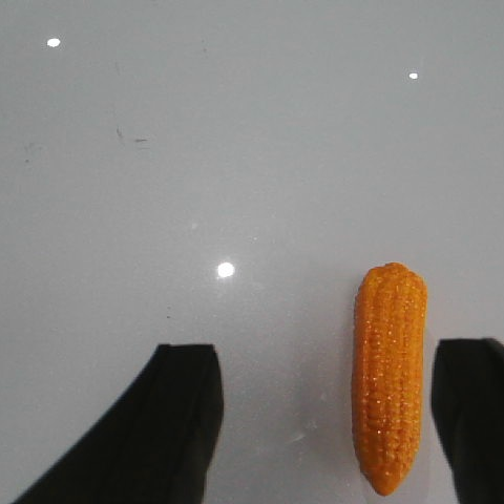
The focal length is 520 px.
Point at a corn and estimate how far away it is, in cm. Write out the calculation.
Location: (386, 382)
Endpoints: (351, 377), (422, 380)
Size in pixels = √((422 - 351)² + (380 - 377)²) = 71 px
True size ≈ 4.0 cm
Depth = focal length × true size / size in pixels = 520 × 4.0 / 71 = 29.3 cm
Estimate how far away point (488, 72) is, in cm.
51.5
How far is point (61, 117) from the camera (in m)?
0.46
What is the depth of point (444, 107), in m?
0.48
